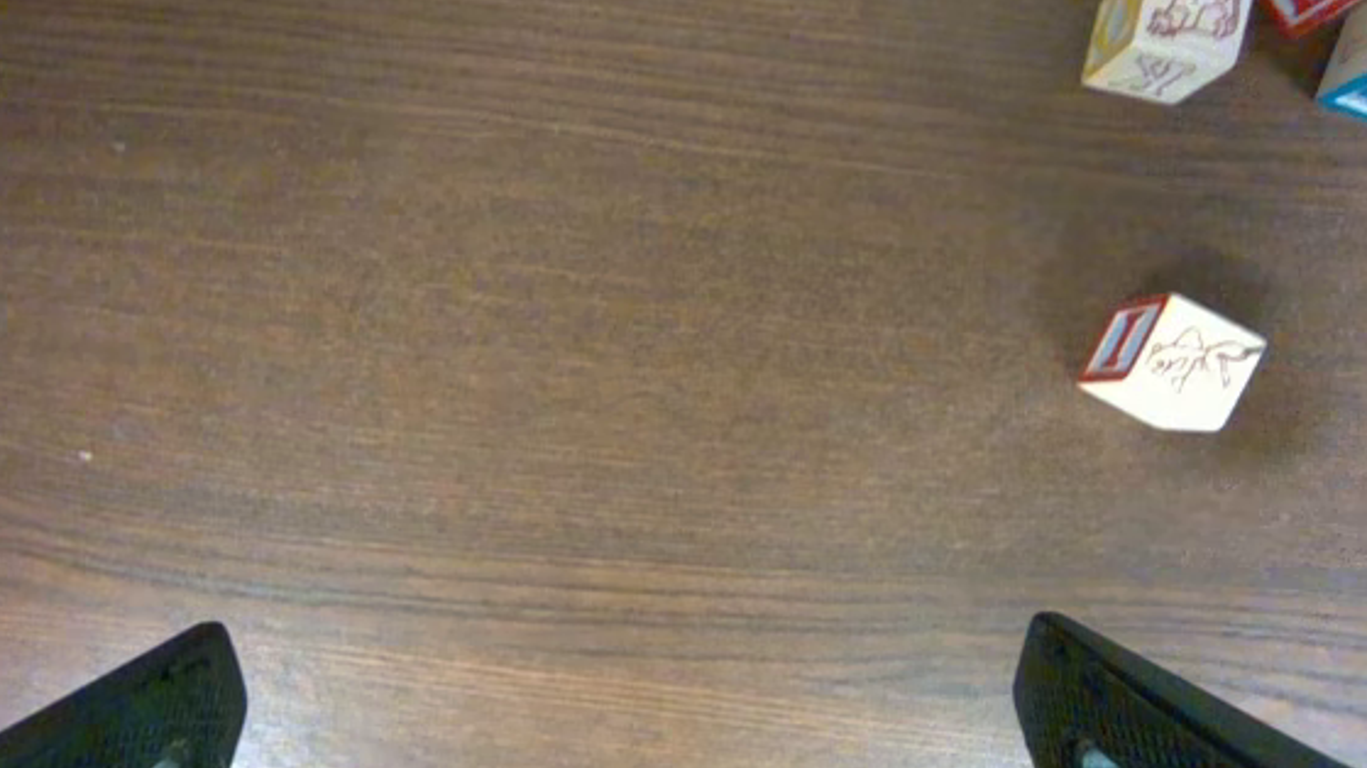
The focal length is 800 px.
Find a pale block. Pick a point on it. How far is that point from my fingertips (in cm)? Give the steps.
Where the fingertips would meet: pixel (629, 664), depth ≈ 9.5 cm
Pale block: pixel (1175, 358), depth ≈ 22.7 cm
Ahead = object depth - fingertip depth = 22.7 - 9.5 = 13.2 cm
Right of the fingertips ≈ 15.6 cm
Down from the fingertips ≈ -4.1 cm
Straight-line distance = √(ahead² + right² + down²) = √(13.2² + 15.6² + (-4.1)²) = 20.8 cm
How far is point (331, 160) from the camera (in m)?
0.273
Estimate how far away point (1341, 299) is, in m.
0.257
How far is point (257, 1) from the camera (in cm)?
27.7
